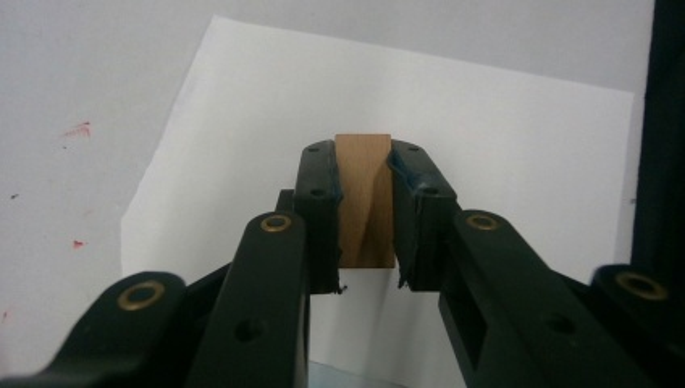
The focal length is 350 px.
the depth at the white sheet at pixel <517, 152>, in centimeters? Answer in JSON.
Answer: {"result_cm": 11.7}
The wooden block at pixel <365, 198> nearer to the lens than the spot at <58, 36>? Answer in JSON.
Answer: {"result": true}
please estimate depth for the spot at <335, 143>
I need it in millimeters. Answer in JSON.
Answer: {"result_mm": 101}
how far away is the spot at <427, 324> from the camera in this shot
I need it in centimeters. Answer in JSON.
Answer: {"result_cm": 11.0}
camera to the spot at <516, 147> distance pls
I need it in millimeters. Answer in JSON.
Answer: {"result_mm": 117}
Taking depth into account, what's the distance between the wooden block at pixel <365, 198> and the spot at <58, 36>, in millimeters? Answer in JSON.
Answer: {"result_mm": 143}
